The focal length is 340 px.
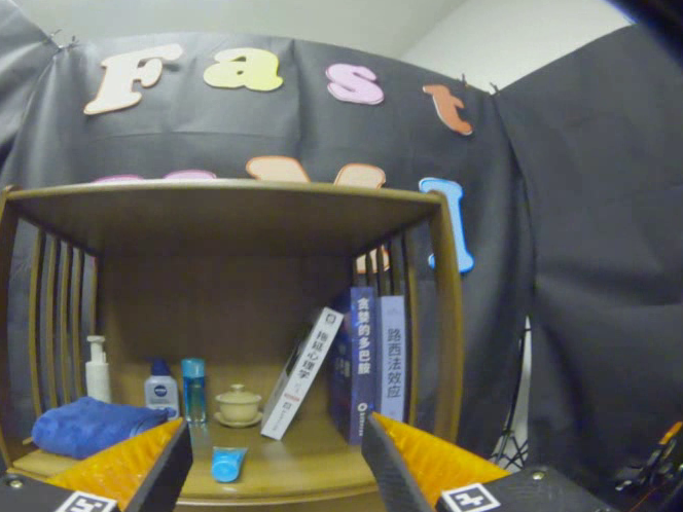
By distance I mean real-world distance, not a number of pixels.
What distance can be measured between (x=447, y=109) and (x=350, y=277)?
84.5 cm

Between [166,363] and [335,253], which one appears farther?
[335,253]

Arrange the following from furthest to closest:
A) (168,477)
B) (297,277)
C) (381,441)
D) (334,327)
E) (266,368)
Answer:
(297,277), (266,368), (334,327), (381,441), (168,477)

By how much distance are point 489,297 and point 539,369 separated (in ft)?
1.282

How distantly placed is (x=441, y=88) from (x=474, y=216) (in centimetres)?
61.1

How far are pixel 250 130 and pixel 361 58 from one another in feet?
1.951

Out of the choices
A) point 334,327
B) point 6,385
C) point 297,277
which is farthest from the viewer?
point 297,277

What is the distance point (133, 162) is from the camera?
67.1 cm

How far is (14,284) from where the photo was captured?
1.633 feet

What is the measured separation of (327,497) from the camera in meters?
0.266

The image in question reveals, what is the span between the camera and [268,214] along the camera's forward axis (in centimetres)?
44.2

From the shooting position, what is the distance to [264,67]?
854 mm

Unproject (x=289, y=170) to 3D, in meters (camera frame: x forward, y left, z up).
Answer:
(0.772, 0.115, 0.236)

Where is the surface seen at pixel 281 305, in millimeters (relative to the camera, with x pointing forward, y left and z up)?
(660, 119, -114)

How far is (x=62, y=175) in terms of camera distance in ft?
1.990

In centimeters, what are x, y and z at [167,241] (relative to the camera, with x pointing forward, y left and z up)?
(51.2, 28.9, 3.5)

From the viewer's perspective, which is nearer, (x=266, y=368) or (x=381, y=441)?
(x=381, y=441)

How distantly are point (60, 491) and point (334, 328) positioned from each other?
1.528ft

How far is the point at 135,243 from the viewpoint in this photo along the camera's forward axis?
49.6 cm

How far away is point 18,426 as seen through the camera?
0.660 ft

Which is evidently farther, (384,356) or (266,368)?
(266,368)

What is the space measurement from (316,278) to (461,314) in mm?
374

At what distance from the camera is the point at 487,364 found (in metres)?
0.874
